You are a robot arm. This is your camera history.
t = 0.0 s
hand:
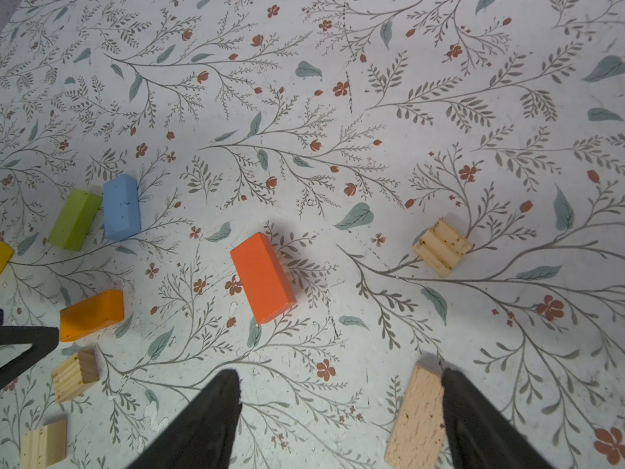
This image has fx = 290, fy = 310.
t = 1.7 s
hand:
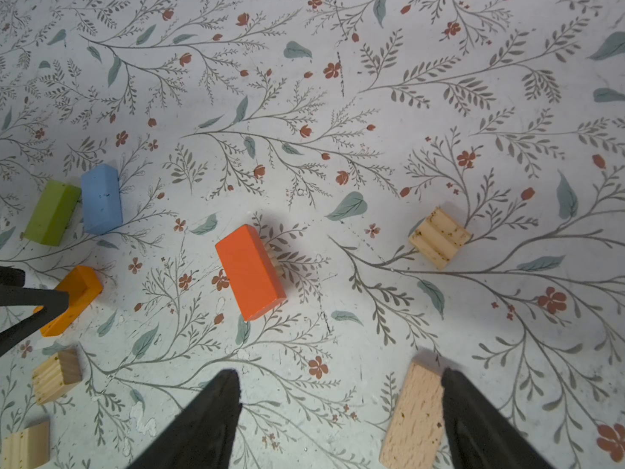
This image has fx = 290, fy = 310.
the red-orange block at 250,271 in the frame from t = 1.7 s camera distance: 0.211 m
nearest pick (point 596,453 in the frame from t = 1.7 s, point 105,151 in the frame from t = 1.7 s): point 596,453 in the frame from t = 1.7 s
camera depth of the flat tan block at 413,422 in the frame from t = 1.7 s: 0.174 m
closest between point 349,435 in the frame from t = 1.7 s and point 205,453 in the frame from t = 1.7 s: point 205,453 in the frame from t = 1.7 s
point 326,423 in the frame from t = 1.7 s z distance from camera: 0.204 m
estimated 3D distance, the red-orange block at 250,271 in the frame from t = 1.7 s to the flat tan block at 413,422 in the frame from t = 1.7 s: 0.140 m
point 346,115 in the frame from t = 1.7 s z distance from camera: 0.246 m
